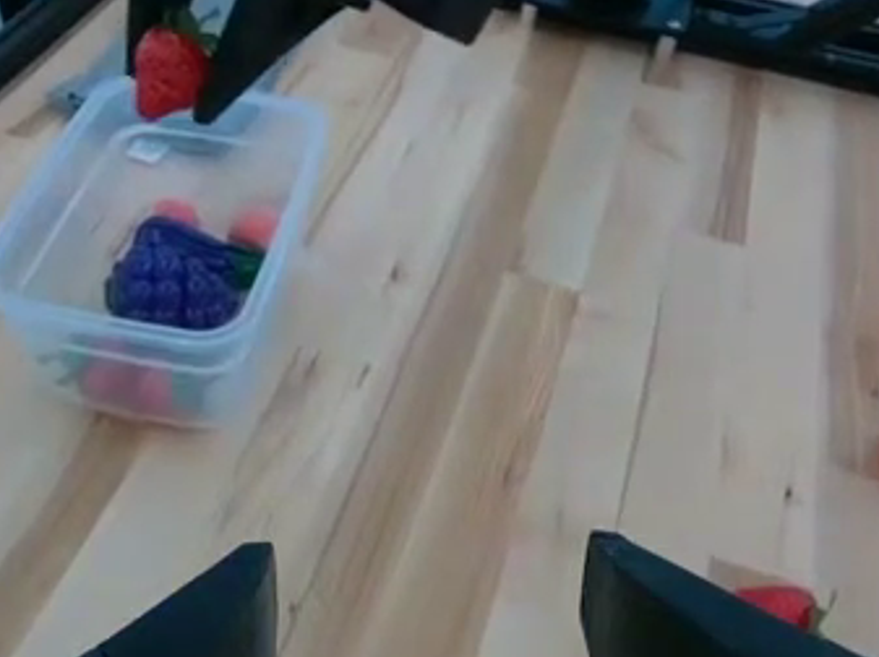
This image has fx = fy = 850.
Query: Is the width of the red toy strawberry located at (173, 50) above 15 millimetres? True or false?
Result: True
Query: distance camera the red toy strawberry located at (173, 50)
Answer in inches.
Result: Its depth is about 12.8 inches.
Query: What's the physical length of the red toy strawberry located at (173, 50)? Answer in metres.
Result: About 0.042 metres, I think.
